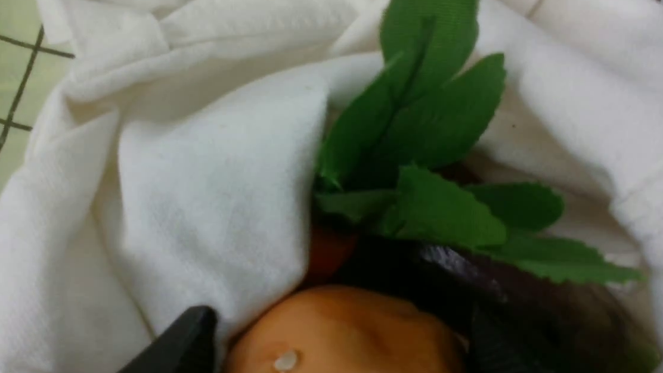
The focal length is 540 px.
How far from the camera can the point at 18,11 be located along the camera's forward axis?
0.799 feet

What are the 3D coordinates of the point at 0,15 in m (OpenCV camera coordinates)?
(-0.150, -0.078, 0.243)

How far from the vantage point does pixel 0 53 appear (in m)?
0.240

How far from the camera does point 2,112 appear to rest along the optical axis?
0.236m

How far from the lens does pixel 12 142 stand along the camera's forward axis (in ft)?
0.768

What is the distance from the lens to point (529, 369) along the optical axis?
8.8cm

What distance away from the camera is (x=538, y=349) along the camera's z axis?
97 millimetres

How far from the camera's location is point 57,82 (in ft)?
0.784

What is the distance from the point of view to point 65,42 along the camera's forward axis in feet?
0.795

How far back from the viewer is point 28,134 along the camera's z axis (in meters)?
0.235
